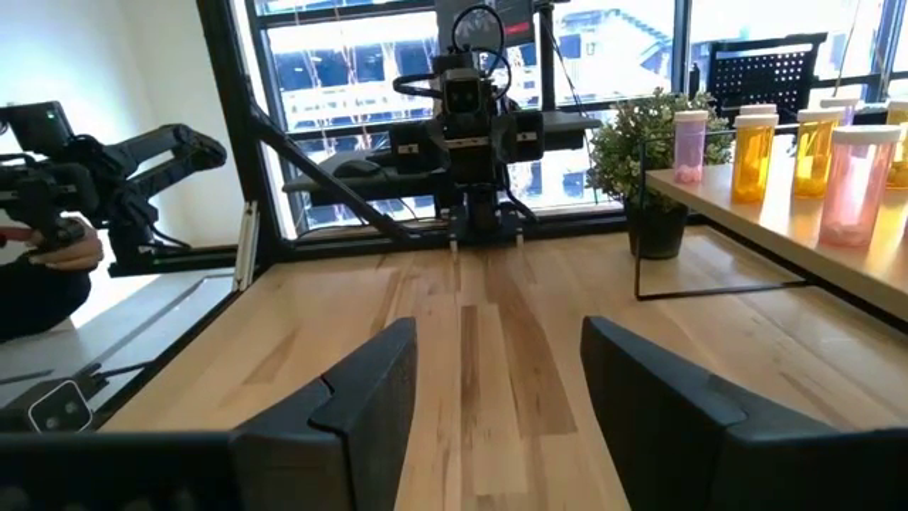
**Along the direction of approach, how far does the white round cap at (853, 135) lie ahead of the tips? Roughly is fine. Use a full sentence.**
The remaining forward travel before the fingers are even with the white round cap at (853, 135) is 13 cm.

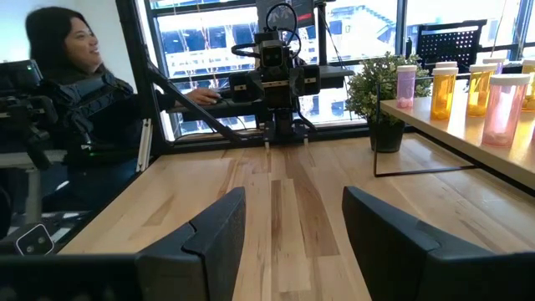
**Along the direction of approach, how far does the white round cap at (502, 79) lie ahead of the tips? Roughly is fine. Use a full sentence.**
The remaining forward travel before the fingers are even with the white round cap at (502, 79) is 13 cm.

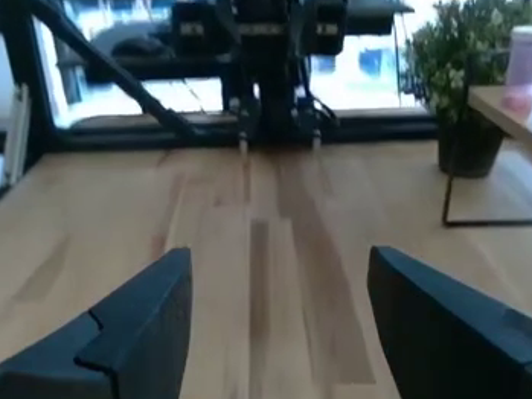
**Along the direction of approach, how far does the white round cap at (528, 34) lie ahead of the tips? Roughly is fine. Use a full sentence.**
The remaining forward travel before the fingers are even with the white round cap at (528, 34) is 29 cm.

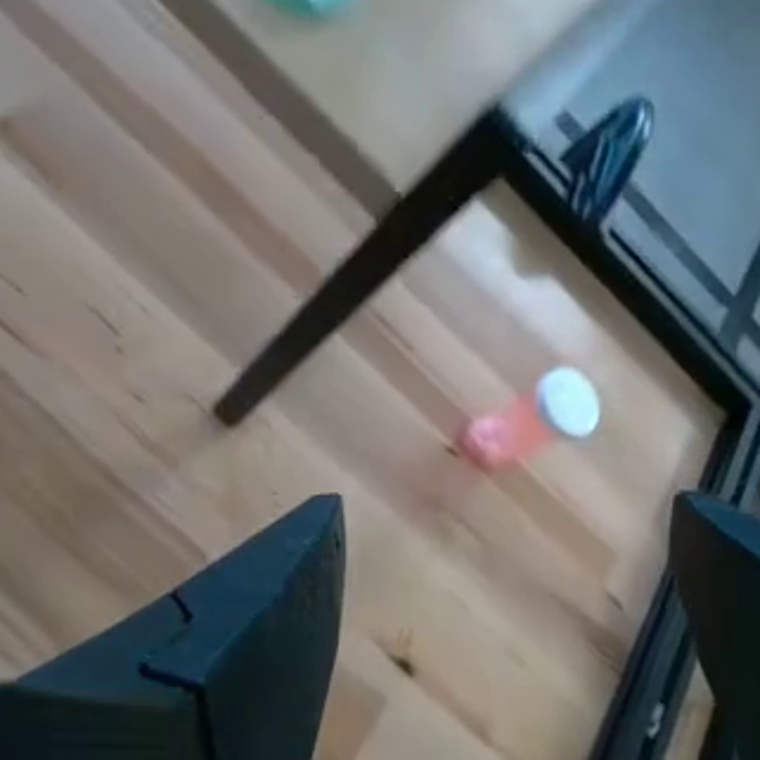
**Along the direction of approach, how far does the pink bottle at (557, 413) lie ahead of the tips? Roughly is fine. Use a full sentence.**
The remaining forward travel before the fingers are even with the pink bottle at (557, 413) is 17 cm.

